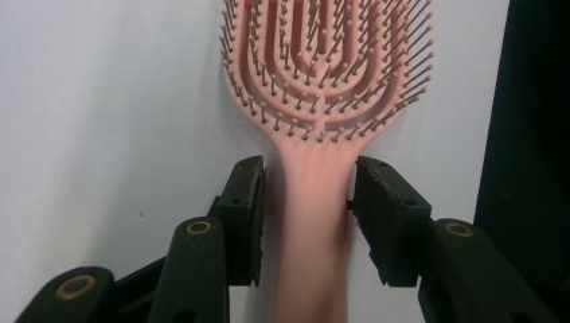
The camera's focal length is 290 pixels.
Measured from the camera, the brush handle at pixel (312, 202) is 88 millimetres away.
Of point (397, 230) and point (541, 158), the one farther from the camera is point (541, 158).
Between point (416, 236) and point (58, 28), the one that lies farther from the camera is point (58, 28).
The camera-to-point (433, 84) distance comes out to 122 millimetres.
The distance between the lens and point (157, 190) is 115 millimetres.
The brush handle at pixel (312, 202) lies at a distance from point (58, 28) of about 127 millimetres.
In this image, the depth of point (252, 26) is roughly 101 millimetres.
